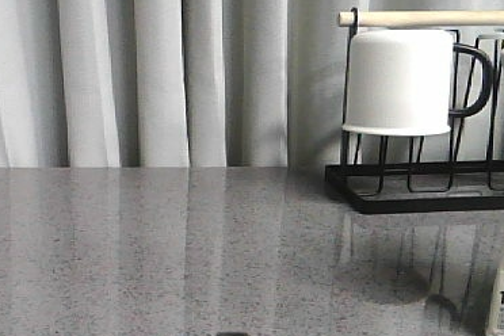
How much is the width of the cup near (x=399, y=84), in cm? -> Something like 8.9 centimetres.
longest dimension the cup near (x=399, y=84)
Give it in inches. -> 5.2 inches, roughly.
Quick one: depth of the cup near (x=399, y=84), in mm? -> I'd estimate 575 millimetres.
